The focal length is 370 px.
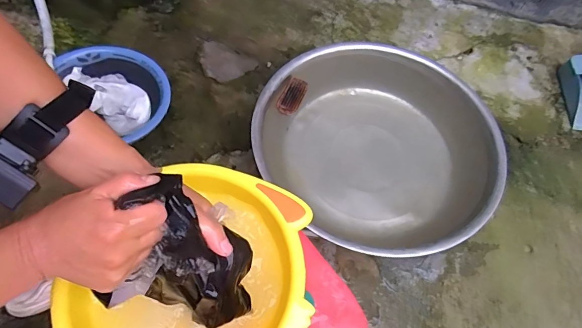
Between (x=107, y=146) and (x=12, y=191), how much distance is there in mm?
80

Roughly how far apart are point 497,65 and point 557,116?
0.840 ft

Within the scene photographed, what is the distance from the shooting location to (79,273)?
0.982ft

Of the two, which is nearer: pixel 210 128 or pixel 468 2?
pixel 210 128

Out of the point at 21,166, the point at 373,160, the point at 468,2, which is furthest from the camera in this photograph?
the point at 468,2

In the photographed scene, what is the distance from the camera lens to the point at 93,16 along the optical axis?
55.35 inches

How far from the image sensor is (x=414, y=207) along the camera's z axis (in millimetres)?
1019

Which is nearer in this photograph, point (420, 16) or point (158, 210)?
point (158, 210)

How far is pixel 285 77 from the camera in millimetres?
1075

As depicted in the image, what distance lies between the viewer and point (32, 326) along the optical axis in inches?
33.83

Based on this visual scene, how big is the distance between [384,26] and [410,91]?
35.9 centimetres

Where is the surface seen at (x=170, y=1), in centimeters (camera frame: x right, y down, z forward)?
(-45.6, -61.1, 141.2)

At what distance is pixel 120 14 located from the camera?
141.2cm

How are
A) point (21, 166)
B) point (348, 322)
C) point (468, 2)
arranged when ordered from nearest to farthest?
point (21, 166), point (348, 322), point (468, 2)

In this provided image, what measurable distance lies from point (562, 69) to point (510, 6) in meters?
0.29

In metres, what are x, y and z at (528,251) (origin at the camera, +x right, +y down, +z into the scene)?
(0.654, 0.240, 1.032)

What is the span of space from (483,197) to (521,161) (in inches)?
12.55

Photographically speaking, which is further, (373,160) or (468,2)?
(468,2)

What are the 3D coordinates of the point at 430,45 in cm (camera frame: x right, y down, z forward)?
(50.7, -43.2, 136.1)

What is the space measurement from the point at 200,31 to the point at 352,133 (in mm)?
692

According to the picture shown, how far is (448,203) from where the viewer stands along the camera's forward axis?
1021 millimetres

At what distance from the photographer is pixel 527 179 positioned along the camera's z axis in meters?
1.14

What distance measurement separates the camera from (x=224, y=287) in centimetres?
37.2
